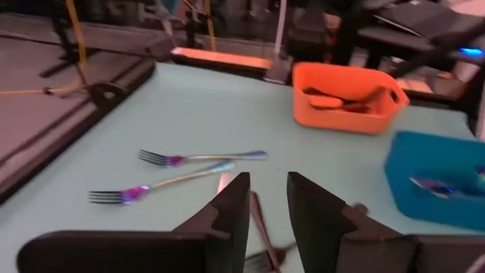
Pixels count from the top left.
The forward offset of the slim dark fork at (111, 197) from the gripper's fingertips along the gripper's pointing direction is 0.19 m.
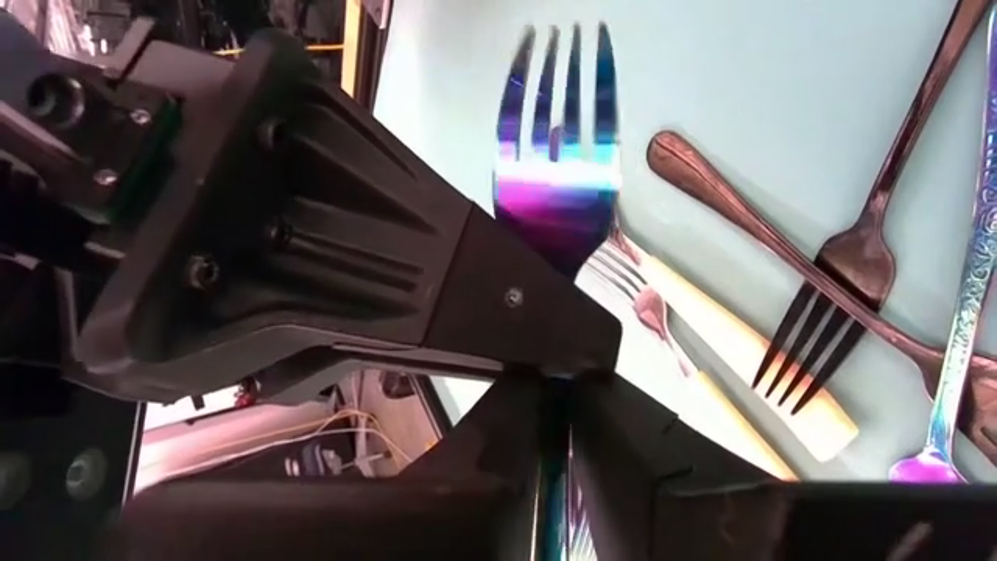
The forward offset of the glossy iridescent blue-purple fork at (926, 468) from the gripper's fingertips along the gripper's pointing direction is 0.04 m.
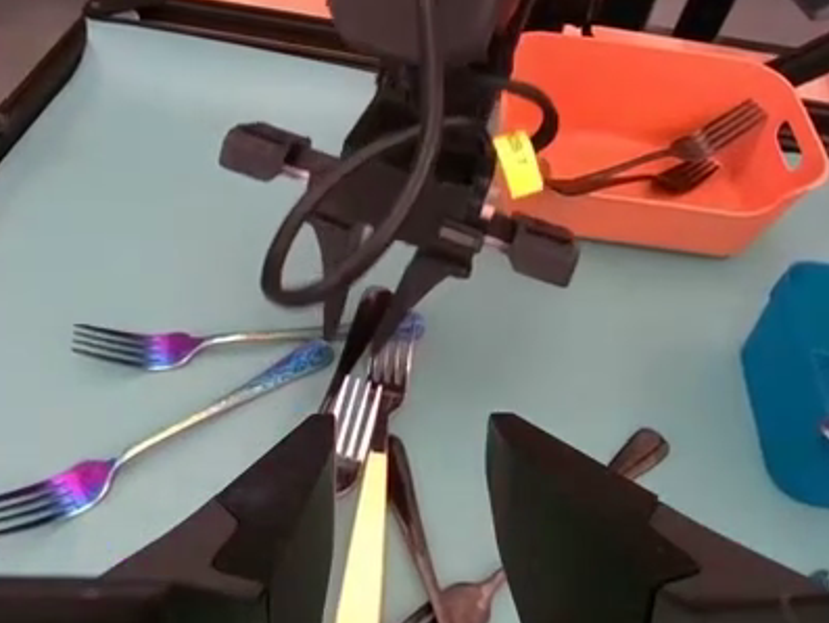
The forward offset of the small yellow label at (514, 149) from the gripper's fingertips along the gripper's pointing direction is 0.23 m.
